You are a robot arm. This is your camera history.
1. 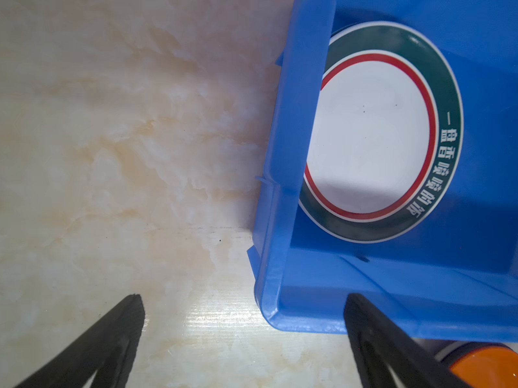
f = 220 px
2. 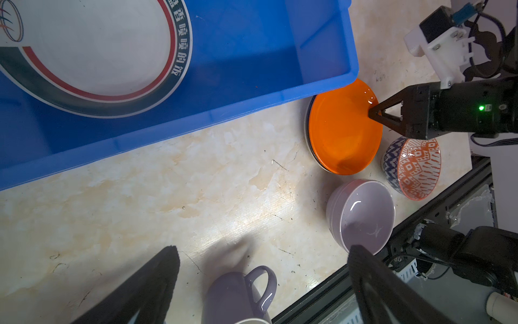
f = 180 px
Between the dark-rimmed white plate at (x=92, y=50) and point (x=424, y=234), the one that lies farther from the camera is point (x=424, y=234).
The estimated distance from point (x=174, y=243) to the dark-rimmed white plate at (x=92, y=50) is 23.9 cm.
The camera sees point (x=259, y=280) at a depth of 29.6 cm.
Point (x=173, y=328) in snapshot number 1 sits 21.6 cm from the camera.
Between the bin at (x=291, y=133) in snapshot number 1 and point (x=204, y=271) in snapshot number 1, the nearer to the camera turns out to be the bin at (x=291, y=133) in snapshot number 1.
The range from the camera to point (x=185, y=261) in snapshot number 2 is 25.6 cm.
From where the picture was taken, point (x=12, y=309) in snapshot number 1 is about 17.8 cm away.
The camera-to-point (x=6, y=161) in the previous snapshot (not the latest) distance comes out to 16.1 cm.
